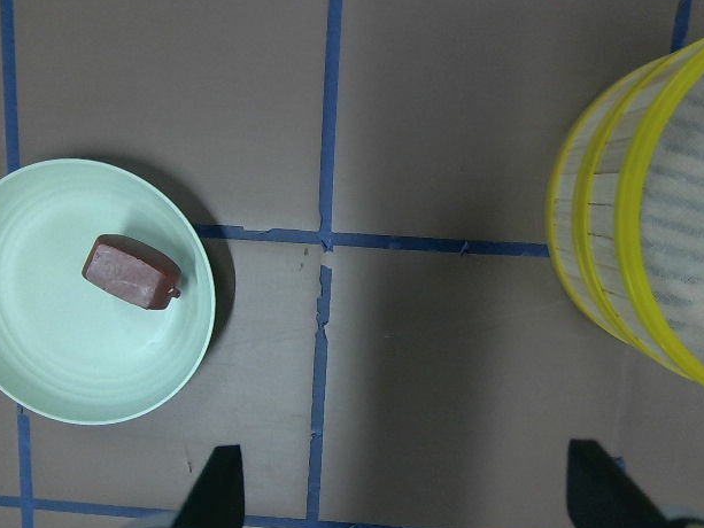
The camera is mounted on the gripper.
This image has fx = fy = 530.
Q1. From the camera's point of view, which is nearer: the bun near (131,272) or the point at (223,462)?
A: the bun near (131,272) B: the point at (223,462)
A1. B

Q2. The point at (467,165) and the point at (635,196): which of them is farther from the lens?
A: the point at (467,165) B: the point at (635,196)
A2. A

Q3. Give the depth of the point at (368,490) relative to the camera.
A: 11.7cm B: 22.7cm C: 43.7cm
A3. C

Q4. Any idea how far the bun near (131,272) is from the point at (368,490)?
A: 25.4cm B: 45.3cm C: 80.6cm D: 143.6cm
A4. A

